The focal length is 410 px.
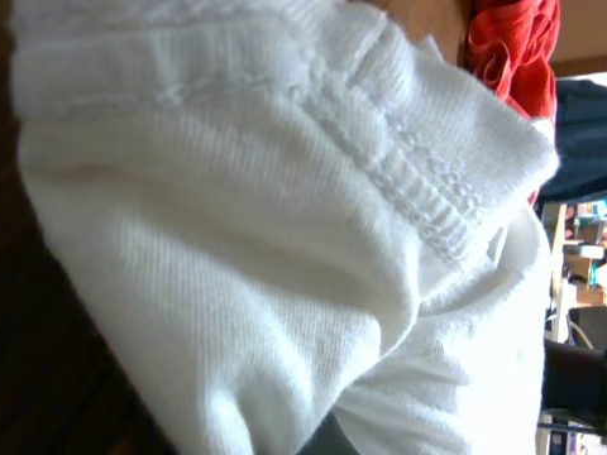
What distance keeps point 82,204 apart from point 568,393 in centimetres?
40.3

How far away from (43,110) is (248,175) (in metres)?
0.033

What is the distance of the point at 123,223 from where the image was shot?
6.1cm

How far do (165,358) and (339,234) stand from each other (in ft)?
0.114

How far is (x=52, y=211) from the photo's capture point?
0.062 metres

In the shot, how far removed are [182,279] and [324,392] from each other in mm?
31

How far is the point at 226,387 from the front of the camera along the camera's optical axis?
63 millimetres

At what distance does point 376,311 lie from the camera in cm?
7.7

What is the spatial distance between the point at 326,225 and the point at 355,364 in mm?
26

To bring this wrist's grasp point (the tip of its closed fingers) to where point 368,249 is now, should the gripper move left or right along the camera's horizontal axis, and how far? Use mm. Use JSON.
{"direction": "right", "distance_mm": 21}

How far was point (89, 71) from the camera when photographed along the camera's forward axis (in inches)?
2.36

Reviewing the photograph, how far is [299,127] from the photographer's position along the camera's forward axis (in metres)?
0.069

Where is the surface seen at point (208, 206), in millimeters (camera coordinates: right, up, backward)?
(-16, 3, -66)

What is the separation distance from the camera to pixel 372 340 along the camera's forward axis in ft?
0.251

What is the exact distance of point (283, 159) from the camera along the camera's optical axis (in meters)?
0.068

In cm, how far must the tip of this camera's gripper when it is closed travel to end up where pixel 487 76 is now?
26.2

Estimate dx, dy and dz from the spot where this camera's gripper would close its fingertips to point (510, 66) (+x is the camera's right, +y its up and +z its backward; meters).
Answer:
(0.145, 0.140, -0.187)

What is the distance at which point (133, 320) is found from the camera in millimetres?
61

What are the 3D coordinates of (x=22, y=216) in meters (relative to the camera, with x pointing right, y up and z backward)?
(-0.047, 0.002, -0.064)

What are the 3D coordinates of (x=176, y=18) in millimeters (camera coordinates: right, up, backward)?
(-20, 33, -63)

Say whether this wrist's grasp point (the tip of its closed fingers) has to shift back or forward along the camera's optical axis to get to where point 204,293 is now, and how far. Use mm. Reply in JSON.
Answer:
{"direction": "back", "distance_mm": 31}

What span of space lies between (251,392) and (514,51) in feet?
0.988
